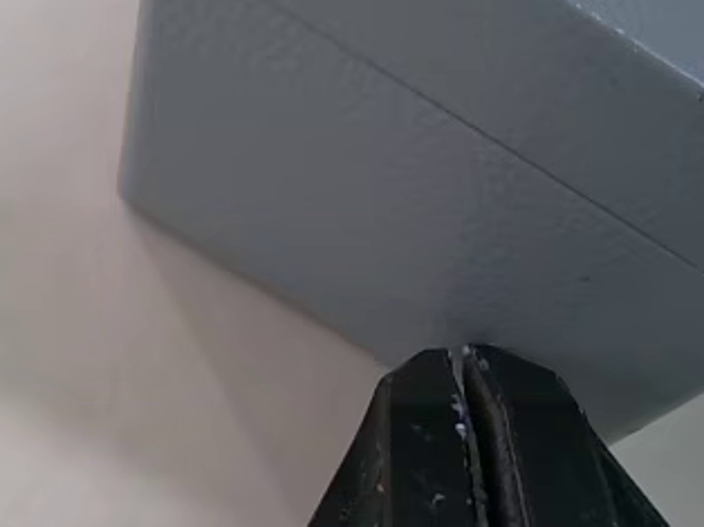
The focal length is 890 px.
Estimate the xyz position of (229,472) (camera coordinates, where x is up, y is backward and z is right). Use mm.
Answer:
(-23, -98, -14)

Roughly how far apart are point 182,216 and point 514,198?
0.042m

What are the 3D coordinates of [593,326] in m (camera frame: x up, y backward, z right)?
(-0.006, -0.087, 0.024)

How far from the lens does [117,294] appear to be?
10.6 centimetres

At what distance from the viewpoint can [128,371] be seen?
0.101 m

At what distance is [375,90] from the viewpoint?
0.077 metres

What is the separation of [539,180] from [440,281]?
1.9cm

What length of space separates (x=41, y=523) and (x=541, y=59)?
0.066 metres

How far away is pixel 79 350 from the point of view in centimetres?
10.0

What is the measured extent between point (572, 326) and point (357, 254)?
0.024 metres

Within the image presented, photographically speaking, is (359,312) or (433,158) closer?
(433,158)

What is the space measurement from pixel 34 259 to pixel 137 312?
1.4 centimetres

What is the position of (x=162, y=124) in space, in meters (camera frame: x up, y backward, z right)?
(0.014, -0.092, -0.019)

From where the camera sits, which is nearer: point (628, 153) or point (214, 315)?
point (628, 153)

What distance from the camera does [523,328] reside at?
9.2 centimetres

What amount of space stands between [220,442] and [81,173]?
1.56 inches

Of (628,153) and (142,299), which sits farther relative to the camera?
(142,299)

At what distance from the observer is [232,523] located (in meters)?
0.095

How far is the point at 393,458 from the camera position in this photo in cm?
7.4

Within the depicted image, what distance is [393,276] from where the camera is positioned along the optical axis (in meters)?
0.094

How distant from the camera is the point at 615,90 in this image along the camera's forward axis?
2.70 inches
